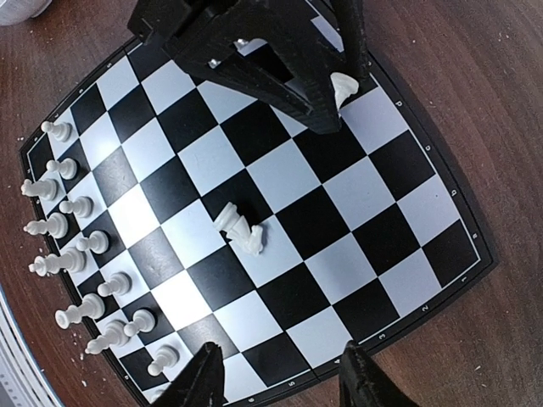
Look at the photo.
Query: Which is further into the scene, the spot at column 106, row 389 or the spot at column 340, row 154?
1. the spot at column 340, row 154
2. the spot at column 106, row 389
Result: 2.
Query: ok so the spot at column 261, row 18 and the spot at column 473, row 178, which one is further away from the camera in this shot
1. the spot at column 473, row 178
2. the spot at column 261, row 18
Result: 1.
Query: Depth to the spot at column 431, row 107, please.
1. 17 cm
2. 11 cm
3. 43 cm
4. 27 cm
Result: 1.
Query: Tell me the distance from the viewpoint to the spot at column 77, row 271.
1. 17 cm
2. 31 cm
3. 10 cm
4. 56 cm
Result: 1.
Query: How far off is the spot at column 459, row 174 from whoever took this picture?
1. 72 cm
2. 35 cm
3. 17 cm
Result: 3.
